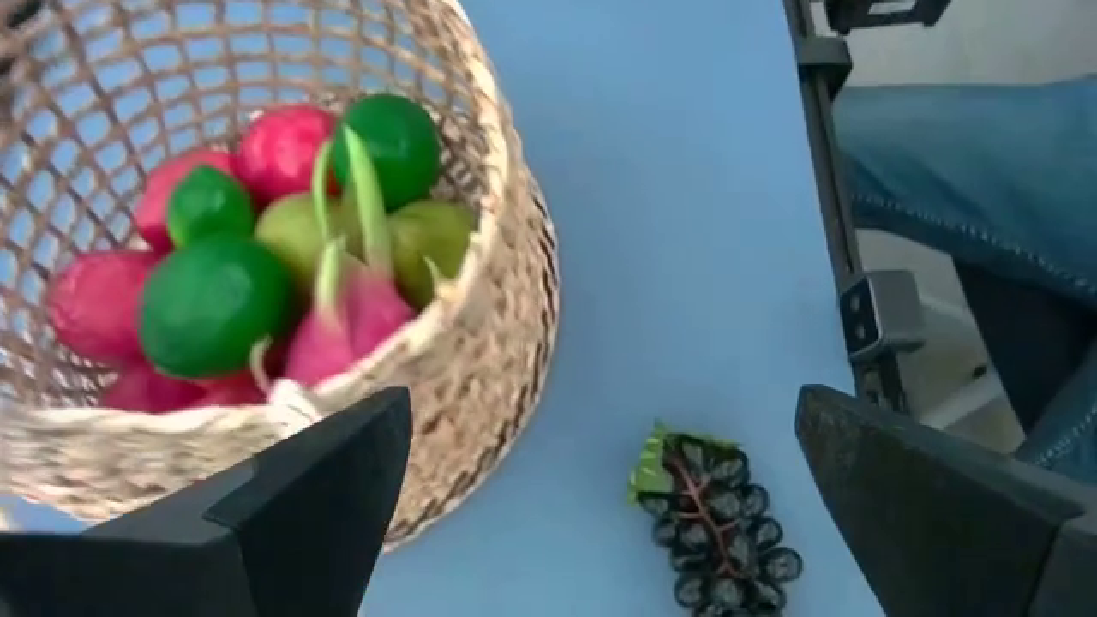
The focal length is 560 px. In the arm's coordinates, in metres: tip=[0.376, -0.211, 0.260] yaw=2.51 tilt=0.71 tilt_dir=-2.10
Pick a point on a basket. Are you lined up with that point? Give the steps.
Basket: at (143, 77)
Going straight down, the gripper lands at: (607, 486)
Error right in the picture ≈ -0.284 m
Error up in the picture ≈ 0.243 m
Picture right, in the arm's axes = (cos(yaw), sin(yaw)) = (cos(2.51), sin(2.51)) = (-0.807, 0.590)
Picture up, in the arm's axes = (-sin(yaw), cos(yaw)) = (-0.590, -0.807)
Move = error right × picture right + error up × picture up = -0.284 × (-0.807, 0.590) + 0.243 × (-0.590, -0.807) = (0.086, -0.364) m
Goal = tip + move = (0.376, -0.211) + (0.086, -0.364) = (0.462, -0.575) m
Distance to move = √(0.086² + (-0.364)²) = 0.374 m
Lined up (within 0.02 m)? 0.374 ≥ 0.02, so no
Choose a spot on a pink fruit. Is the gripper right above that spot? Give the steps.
Pink fruit: at (93, 293)
Going straight down, the gripper lands at: (607, 486)
Error right in the picture ≈ -0.305 m
Error up in the picture ≈ 0.108 m
Picture right, in the arm's axes = (cos(yaw), sin(yaw)) = (cos(2.51), sin(2.51)) = (-0.807, 0.590)
Picture up, in the arm's axes = (-sin(yaw), cos(yaw)) = (-0.590, -0.807)
Move = error right × picture right + error up × picture up = -0.305 × (-0.807, 0.590) + 0.108 × (-0.590, -0.807) = (0.182, -0.267) m
Goal = tip + move = (0.376, -0.211) + (0.182, -0.267) = (0.558, -0.478) m
Distance to move = √(0.182² + (-0.267)²) = 0.323 m
Lined up (within 0.02 m)? 0.323 ≥ 0.02, so no
